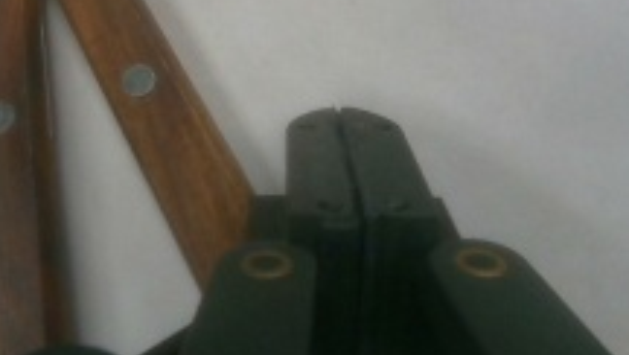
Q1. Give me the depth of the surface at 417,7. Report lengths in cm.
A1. 11.9 cm.

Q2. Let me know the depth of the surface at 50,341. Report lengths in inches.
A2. 3.4 in.

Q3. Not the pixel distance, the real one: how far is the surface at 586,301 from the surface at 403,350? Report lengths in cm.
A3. 4.6 cm.

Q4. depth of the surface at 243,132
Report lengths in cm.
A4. 11.8 cm.

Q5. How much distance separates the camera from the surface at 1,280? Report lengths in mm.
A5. 87 mm.

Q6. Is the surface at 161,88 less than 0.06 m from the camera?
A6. No.

